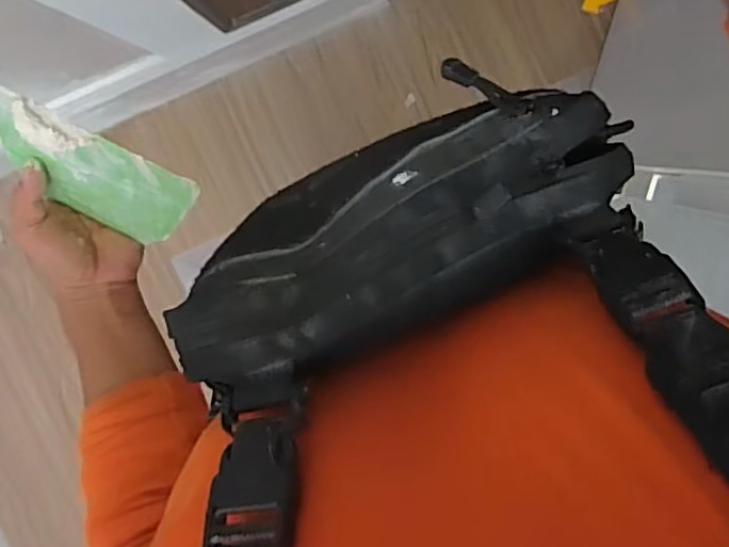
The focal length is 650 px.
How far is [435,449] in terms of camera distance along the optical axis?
0.866 ft

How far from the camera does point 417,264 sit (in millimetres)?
300

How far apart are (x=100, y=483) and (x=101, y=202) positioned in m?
0.217

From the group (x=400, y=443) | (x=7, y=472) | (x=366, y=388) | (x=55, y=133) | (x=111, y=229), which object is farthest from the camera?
(x=7, y=472)

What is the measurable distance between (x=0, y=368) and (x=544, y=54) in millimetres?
1415

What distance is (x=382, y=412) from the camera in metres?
0.289

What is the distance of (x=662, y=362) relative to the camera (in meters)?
0.235

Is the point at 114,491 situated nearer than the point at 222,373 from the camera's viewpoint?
No

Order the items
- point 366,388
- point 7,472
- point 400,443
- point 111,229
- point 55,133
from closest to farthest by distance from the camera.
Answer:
point 400,443 → point 366,388 → point 55,133 → point 111,229 → point 7,472

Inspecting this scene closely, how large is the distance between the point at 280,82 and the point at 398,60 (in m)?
0.264

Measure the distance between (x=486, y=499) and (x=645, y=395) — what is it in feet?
0.223

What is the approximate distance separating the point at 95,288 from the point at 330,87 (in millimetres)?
974

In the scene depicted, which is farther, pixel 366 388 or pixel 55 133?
pixel 55 133

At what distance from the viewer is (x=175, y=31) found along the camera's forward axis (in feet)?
3.283

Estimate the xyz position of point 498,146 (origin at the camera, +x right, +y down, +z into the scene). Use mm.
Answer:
(66, -63, 309)

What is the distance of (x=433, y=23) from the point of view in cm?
135.0

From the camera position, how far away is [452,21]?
4.441ft

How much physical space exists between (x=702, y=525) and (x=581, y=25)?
1.359 metres

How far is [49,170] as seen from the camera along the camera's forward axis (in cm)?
53.6

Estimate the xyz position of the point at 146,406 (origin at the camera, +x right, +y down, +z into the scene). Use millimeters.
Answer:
(-158, 94, 511)

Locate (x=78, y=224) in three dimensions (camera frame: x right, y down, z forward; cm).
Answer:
(-23.6, -4.5, 56.1)

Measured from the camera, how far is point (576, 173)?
0.984ft

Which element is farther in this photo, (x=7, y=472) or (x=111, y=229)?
(x=7, y=472)
